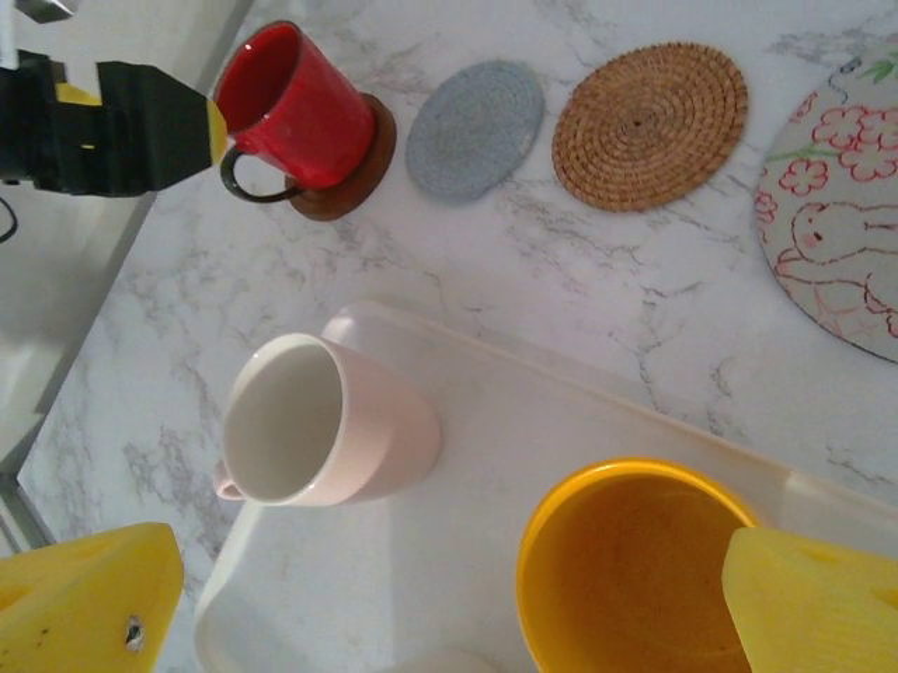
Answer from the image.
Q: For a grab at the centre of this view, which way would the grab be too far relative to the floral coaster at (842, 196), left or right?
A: Left
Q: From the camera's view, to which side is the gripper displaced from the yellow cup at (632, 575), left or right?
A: Left
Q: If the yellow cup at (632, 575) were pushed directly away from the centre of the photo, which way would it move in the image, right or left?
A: Right
